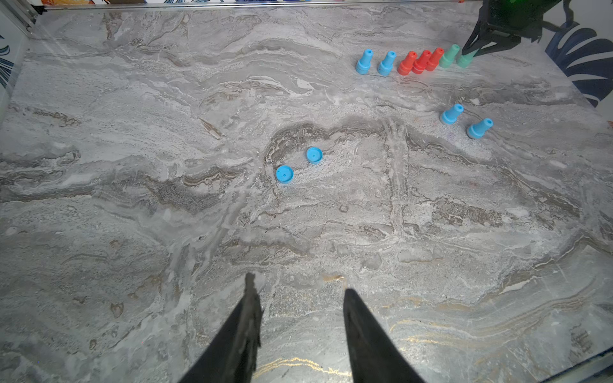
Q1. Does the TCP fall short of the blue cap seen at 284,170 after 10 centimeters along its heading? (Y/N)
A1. Y

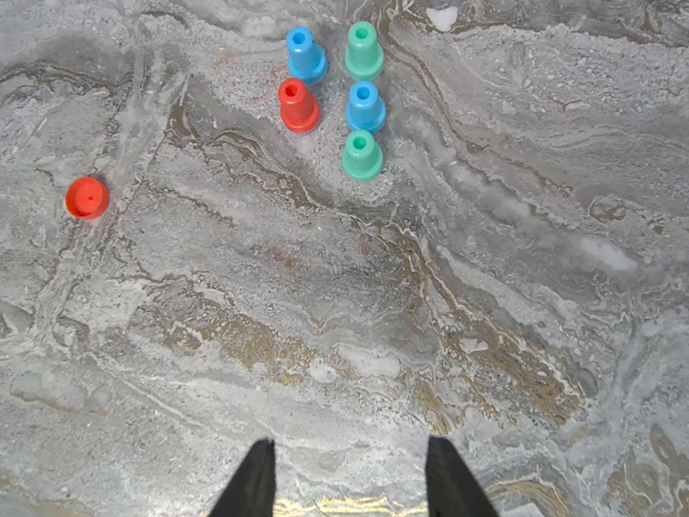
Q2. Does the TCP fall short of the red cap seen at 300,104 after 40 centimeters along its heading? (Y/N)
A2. N

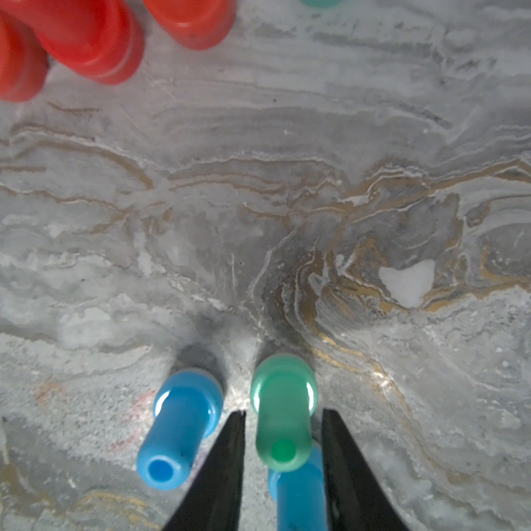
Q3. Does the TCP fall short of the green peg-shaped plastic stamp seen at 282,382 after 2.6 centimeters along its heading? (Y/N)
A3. N

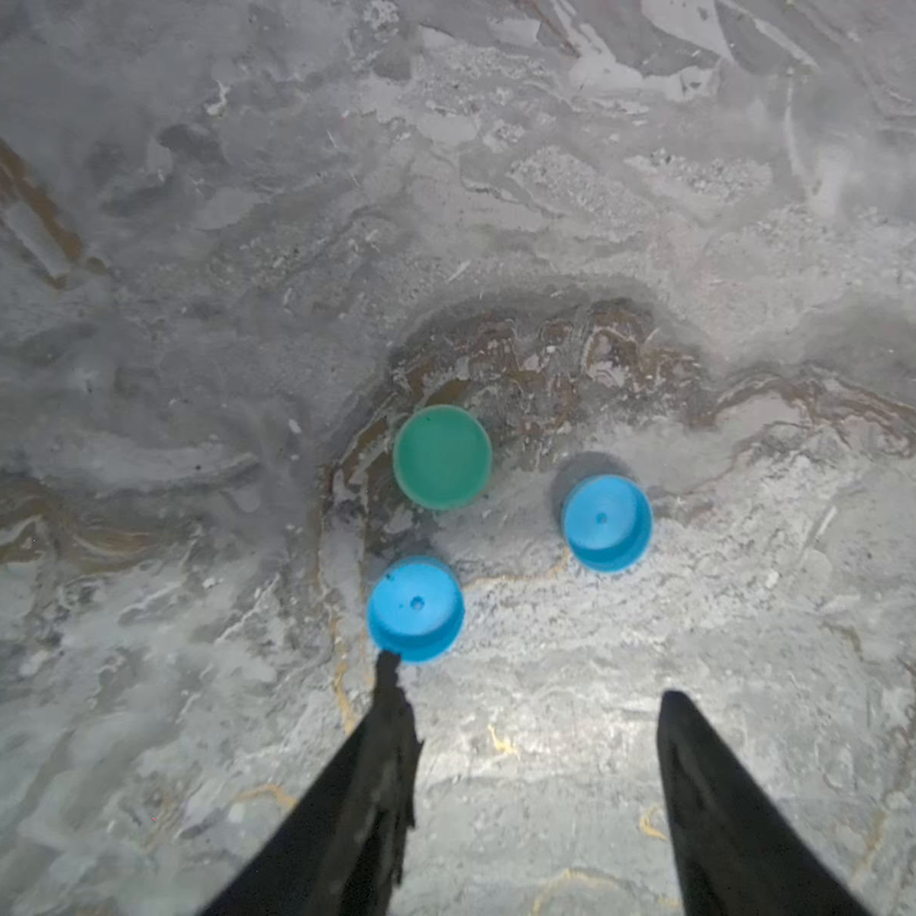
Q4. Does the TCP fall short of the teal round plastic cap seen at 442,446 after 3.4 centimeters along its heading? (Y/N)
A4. Y

